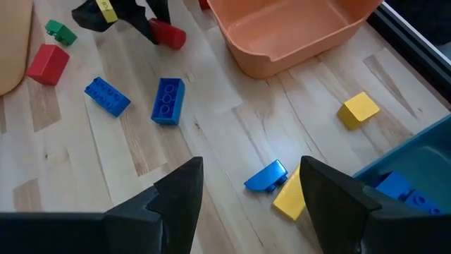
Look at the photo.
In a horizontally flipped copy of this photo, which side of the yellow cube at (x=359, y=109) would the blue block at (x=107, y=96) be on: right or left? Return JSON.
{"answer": "right"}
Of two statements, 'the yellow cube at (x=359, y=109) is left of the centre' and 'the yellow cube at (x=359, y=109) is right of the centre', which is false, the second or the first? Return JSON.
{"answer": "the first"}
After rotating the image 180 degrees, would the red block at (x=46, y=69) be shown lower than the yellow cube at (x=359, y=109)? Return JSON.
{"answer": "yes"}
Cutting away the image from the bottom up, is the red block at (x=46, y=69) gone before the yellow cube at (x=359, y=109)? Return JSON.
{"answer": "no"}
